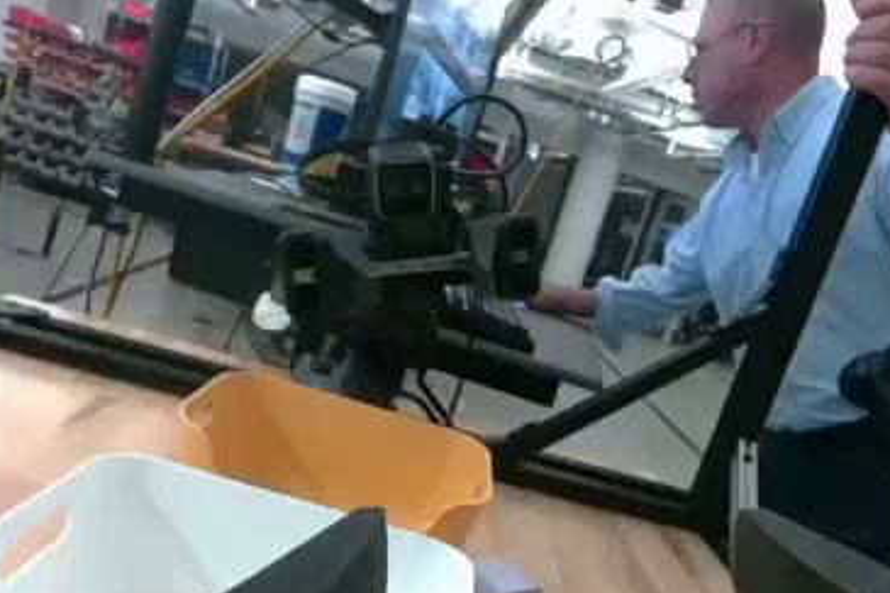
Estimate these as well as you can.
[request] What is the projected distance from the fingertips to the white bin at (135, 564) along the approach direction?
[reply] about 25.5 centimetres
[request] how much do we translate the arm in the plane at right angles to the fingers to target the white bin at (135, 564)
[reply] left 19.5 centimetres / down 15.9 centimetres
